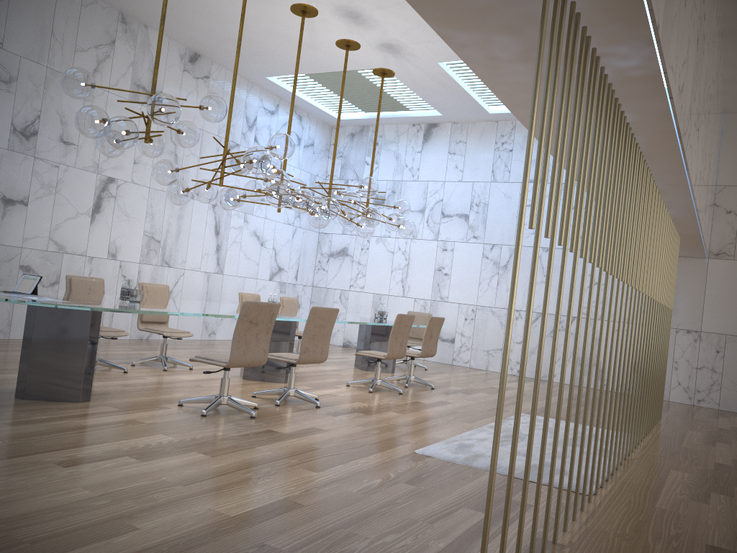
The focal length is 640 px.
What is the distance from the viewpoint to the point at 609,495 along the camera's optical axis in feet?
14.3

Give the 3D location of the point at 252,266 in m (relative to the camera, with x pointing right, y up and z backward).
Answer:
(-2.34, 0.21, -12.84)

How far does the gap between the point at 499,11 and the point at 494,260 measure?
999 cm

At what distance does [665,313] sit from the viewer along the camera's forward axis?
7.69 metres

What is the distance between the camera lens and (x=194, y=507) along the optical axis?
317 cm

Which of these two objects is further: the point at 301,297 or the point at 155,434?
the point at 301,297

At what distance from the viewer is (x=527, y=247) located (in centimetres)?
1237

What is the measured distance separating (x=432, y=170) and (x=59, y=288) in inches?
300

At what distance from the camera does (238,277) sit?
41.1 feet

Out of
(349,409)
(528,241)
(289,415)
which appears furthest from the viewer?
(528,241)

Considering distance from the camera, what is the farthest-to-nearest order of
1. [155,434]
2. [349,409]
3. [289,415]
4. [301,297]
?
1. [301,297]
2. [349,409]
3. [289,415]
4. [155,434]

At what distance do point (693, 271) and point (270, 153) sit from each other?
7881 mm

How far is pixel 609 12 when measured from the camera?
2.79 metres

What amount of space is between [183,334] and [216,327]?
439 centimetres

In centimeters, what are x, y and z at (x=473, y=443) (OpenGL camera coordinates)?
(89, -141, -537)

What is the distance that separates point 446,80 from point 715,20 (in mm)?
4972

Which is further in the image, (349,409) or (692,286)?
(692,286)

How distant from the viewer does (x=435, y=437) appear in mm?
5569

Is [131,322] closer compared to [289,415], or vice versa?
[289,415]

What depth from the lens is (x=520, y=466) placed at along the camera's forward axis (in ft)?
15.6

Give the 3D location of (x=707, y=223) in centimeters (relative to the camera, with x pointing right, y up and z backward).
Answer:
(485, 76, -915)

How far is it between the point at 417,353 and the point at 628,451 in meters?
3.56

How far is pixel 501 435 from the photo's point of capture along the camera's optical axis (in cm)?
588
